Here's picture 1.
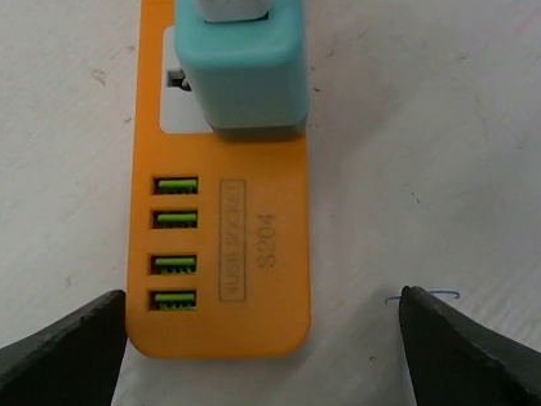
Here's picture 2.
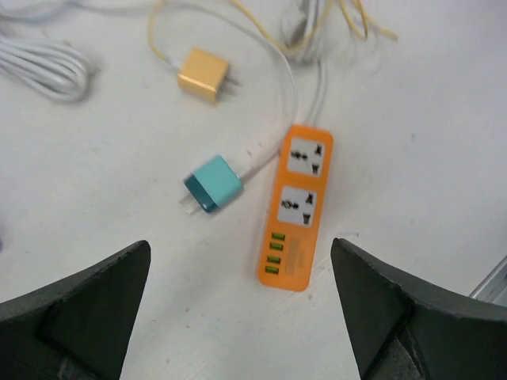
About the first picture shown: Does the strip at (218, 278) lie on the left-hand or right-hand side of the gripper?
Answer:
Left
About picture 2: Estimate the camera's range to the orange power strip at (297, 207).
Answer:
Approx. 28.5 cm
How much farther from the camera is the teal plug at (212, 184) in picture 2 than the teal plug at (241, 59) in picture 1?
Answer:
18.8 cm
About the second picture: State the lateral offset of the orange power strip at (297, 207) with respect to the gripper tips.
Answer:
Right: 4.5 cm
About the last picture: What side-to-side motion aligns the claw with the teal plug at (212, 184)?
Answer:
Left: 3.3 cm
